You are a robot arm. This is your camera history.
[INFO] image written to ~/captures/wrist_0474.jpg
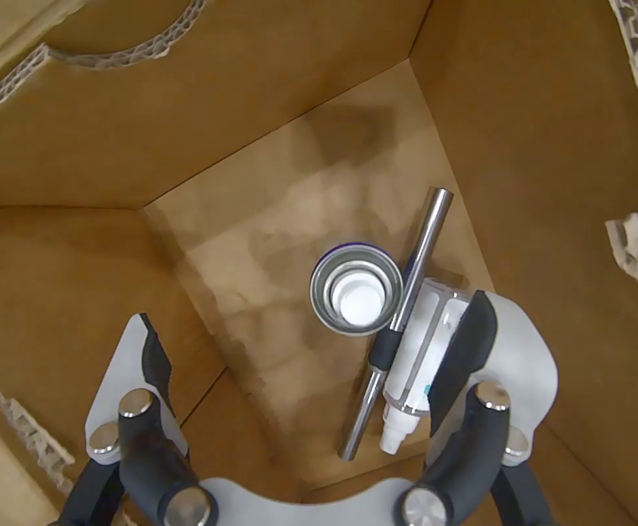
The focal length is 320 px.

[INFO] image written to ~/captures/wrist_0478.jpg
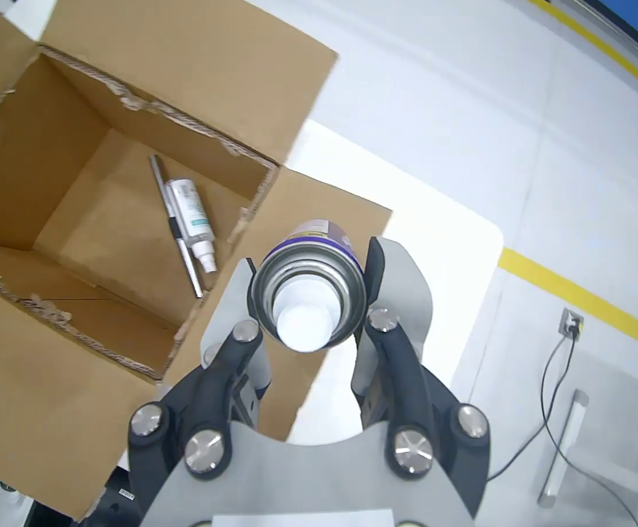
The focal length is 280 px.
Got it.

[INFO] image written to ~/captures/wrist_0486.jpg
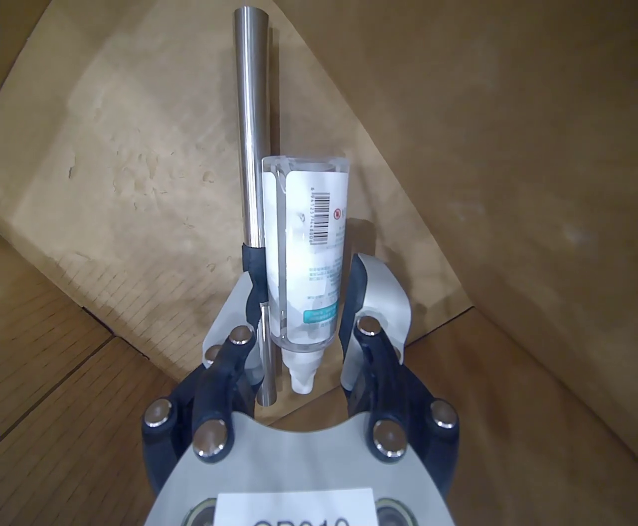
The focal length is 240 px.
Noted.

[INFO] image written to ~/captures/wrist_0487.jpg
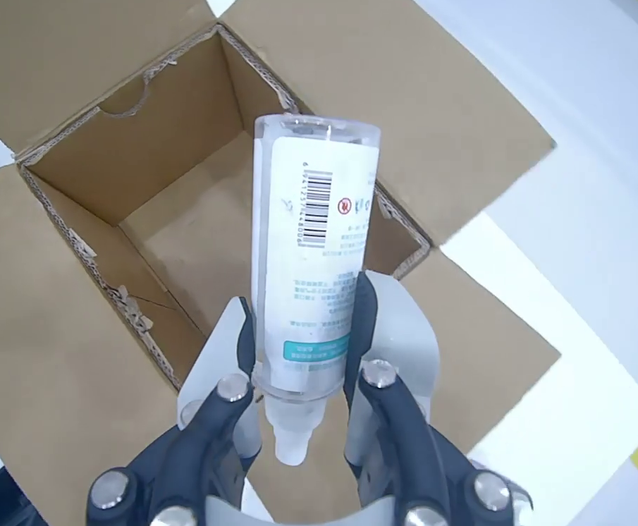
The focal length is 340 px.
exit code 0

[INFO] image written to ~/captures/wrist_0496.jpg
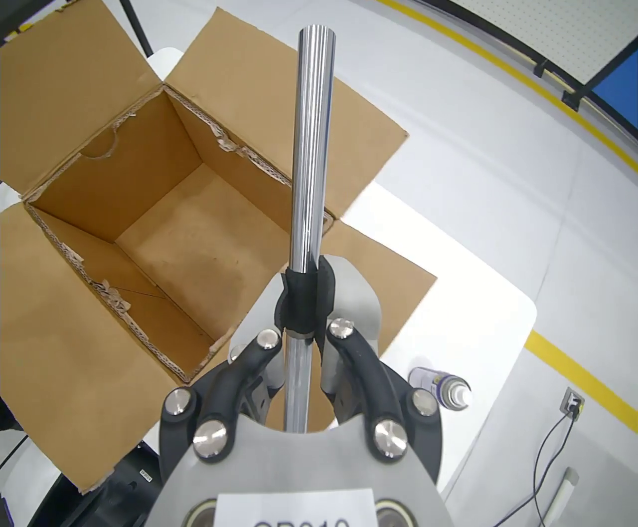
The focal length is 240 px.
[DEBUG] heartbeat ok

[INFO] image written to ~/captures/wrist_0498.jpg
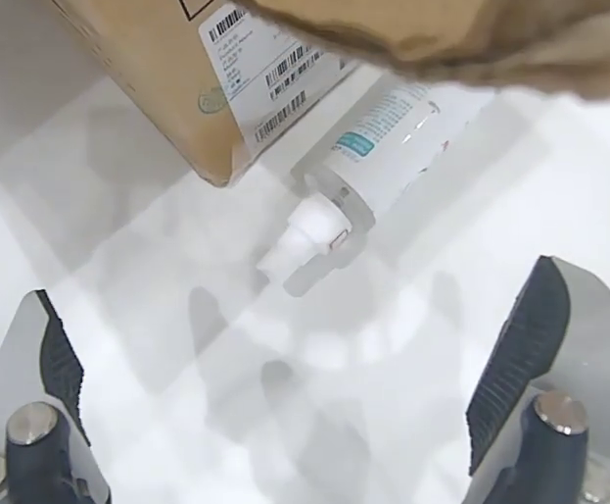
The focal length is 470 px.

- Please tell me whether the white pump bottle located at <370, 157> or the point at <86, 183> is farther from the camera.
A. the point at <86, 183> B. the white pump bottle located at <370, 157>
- A
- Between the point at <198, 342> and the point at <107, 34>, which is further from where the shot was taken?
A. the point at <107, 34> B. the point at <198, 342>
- B
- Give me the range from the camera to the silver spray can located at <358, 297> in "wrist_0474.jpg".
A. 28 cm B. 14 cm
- B
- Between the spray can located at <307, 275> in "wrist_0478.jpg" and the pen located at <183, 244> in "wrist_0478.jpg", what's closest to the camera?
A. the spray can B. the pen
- A
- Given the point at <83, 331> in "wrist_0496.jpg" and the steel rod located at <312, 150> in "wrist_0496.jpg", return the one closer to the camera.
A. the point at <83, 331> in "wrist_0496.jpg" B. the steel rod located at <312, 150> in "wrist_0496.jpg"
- B
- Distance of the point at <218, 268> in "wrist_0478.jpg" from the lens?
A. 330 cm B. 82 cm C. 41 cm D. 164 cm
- C
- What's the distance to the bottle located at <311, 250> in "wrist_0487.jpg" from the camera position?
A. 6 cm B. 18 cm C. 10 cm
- C
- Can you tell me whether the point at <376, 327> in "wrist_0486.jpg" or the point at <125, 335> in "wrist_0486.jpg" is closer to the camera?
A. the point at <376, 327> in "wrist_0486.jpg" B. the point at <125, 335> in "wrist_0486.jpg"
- A
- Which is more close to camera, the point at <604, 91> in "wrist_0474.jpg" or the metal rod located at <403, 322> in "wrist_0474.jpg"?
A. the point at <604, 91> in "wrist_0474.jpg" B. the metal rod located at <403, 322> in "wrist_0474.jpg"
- A
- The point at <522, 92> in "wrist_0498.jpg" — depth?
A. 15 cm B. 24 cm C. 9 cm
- B
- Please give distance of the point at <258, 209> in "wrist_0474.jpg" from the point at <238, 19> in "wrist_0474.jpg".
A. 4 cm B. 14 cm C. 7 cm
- B
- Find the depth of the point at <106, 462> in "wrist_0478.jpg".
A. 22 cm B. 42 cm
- A
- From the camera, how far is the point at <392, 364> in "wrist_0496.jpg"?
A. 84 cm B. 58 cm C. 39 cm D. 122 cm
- C
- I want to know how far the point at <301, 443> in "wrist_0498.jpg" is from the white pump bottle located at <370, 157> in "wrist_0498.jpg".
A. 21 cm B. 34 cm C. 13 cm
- C
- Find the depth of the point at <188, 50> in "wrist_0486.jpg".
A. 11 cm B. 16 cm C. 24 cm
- A
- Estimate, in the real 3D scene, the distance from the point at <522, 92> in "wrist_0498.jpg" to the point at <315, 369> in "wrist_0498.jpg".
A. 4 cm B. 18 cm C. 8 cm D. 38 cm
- B
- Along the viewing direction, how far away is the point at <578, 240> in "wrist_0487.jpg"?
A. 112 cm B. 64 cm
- A
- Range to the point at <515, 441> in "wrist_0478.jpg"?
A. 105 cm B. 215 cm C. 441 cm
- A
